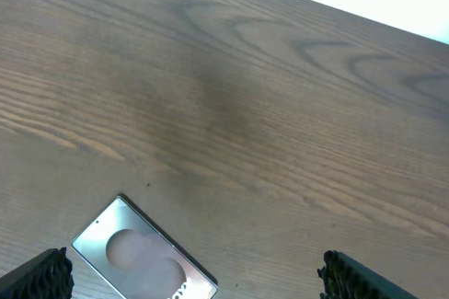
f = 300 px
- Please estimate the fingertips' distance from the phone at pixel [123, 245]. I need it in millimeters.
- 276 millimeters
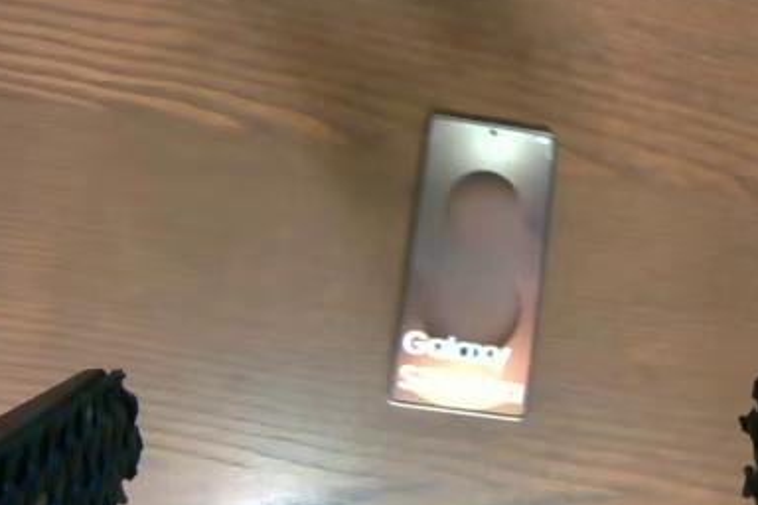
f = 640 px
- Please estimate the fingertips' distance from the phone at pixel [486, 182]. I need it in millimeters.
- 284 millimeters
